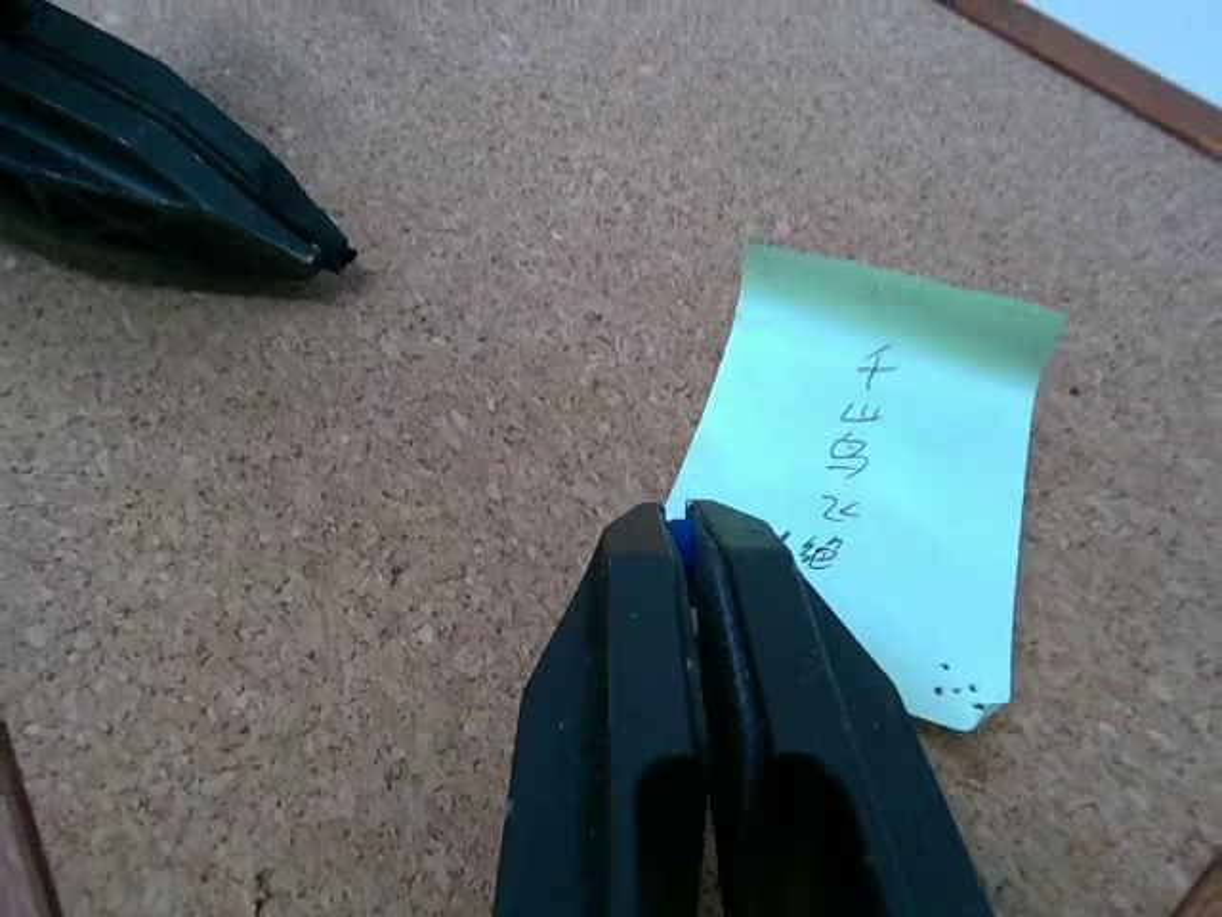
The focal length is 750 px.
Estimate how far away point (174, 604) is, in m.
0.113
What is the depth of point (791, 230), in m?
0.168
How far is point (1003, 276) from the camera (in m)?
0.164
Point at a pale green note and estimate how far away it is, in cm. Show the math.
Pixel: (867, 419)
Edges: (692, 445), (1021, 522)
Size in the image = √((1021 − 692)² + (522 − 445)²) = 338 px
Physical size ≈ 5.8 cm
Distance = focal length × physical size ÷ size in the image = 750 × 5.8 ÷ 338 = 12.9 cm
